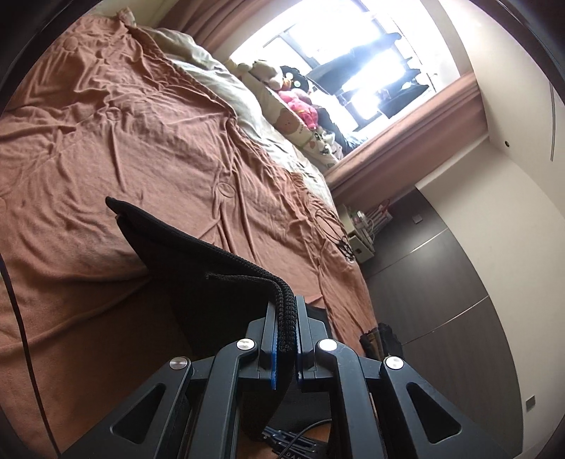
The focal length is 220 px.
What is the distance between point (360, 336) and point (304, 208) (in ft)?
1.831

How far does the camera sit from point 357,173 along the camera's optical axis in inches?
66.81

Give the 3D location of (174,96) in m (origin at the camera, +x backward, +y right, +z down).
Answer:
(-0.565, -0.385, -0.523)

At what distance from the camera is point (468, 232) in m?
1.358

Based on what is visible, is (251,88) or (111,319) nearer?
(111,319)

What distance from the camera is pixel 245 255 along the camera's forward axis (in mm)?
501

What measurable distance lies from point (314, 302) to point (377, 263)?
4.949 ft

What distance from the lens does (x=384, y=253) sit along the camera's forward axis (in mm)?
1885

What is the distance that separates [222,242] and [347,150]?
187.0 centimetres

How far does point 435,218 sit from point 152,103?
85.23 inches

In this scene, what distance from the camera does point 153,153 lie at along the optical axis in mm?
414

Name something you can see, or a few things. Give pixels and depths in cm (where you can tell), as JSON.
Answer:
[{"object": "dark wardrobe", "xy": [441, 300], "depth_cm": 132.6}, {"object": "small black knit garment", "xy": [198, 268]}, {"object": "brown bed cover", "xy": [123, 141], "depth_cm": 35.0}, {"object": "bright window", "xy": [335, 34]}]

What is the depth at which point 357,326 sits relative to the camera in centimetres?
74.0

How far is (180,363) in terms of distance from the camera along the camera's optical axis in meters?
0.064

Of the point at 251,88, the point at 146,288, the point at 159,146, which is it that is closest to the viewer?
the point at 146,288

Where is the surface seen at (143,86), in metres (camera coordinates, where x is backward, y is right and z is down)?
(-0.449, -0.453, -0.513)

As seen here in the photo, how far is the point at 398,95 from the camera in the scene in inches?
59.52

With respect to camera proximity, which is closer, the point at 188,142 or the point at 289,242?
the point at 188,142
